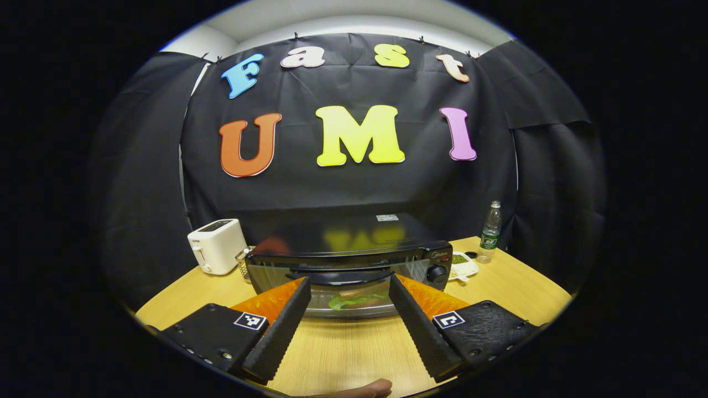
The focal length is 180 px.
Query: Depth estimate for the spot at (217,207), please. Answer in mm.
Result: About 610mm.
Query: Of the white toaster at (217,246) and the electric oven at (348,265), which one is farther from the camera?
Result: The white toaster.
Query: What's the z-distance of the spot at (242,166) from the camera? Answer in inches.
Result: About 23.6in.
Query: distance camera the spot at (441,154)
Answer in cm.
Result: About 63.6cm.
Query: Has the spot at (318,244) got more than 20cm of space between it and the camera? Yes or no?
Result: Yes.
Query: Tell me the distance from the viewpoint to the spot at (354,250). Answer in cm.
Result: About 24.7cm.
